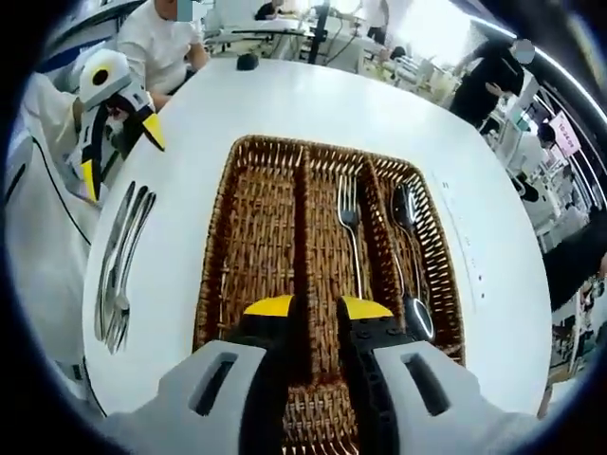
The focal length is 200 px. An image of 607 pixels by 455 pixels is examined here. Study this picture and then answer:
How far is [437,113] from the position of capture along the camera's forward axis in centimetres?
59.9

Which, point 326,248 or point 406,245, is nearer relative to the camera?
point 326,248

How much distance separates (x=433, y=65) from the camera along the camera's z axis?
200.3 centimetres

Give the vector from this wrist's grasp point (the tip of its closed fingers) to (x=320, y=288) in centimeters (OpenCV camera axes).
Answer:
(-0.5, 2.2, 6.2)

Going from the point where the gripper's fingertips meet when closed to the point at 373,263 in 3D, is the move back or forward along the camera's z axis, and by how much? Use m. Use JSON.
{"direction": "forward", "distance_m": 0.082}

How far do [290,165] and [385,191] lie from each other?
0.136m

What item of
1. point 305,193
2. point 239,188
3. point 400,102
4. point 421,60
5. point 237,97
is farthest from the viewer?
point 421,60

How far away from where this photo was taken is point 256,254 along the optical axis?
0.196 metres

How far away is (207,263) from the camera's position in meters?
0.138

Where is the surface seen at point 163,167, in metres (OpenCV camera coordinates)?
(-0.217, -0.064, 0.226)

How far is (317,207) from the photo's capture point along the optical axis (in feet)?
0.784

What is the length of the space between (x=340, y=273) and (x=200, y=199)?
18.5cm

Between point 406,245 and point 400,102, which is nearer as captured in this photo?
point 406,245

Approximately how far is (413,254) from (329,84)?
0.463 meters

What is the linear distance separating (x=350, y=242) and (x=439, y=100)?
331.8 cm

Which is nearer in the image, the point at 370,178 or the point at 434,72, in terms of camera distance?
the point at 370,178

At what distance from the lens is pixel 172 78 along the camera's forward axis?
525 millimetres

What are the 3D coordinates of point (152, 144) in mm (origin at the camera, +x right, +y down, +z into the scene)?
(-270, -112, 241)

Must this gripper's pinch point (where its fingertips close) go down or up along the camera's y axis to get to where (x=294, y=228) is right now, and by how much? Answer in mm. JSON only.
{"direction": "up", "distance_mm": 36}

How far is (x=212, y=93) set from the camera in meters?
0.343

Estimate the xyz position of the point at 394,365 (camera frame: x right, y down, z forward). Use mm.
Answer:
(27, 52, 48)

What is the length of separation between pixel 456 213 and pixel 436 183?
72 mm

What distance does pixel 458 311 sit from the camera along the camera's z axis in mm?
157

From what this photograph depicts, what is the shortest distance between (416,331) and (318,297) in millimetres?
116

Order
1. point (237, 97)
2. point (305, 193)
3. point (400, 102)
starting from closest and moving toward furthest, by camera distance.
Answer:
point (305, 193) < point (237, 97) < point (400, 102)

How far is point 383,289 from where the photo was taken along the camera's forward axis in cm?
18.2

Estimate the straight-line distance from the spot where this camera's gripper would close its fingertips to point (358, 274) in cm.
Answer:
8.5
